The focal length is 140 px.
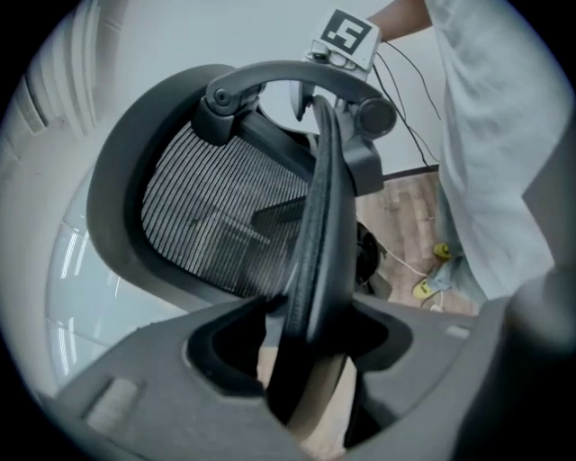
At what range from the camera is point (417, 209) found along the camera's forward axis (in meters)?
0.817

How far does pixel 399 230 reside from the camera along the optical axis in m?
0.855

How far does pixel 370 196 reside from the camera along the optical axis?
111.8 cm

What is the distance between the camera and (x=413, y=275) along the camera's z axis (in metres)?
0.687

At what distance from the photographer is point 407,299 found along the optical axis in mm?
654

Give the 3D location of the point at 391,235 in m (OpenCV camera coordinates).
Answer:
(0.725, 0.046, 0.883)

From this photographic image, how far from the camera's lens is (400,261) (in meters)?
0.774

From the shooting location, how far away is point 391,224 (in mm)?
908

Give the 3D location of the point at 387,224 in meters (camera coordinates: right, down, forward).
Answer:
(0.728, -0.036, 0.931)

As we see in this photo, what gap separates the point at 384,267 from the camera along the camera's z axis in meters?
0.820

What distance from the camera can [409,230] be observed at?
0.807 metres
